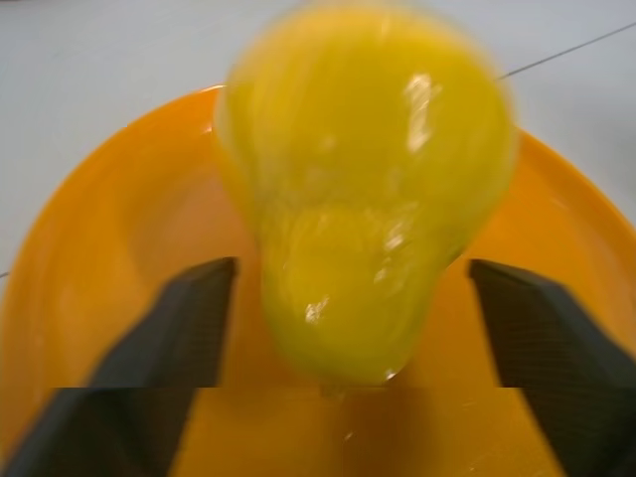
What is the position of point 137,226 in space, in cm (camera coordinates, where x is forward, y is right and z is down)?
(14.6, -6.7, -0.5)

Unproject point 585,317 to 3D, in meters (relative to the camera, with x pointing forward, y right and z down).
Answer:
(0.072, 0.050, 0.014)

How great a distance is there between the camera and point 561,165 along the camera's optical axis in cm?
18.2

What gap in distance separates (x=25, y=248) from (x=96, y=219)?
24mm

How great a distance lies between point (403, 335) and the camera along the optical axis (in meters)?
0.077

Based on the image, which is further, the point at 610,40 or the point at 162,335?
the point at 610,40

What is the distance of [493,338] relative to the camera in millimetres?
94

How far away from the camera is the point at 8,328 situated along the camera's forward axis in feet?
0.360

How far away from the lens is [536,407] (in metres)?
0.079

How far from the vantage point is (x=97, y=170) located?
5.90 inches

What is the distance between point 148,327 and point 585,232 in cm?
17.5

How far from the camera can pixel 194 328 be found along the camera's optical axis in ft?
0.249

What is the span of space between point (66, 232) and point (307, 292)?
105 millimetres

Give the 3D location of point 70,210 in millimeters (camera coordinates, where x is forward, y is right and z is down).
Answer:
(138, -88, -11)

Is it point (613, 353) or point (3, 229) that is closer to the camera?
point (613, 353)

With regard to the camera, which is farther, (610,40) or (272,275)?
(610,40)

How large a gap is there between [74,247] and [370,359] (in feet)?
0.367

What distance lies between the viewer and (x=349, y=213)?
7.9 centimetres

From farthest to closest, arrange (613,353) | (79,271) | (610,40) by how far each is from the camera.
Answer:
1. (610,40)
2. (79,271)
3. (613,353)

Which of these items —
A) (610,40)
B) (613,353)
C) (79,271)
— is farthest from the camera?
(610,40)

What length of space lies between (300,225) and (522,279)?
0.049m

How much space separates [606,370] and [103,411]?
0.080 metres

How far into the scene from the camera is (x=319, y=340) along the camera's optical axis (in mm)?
72
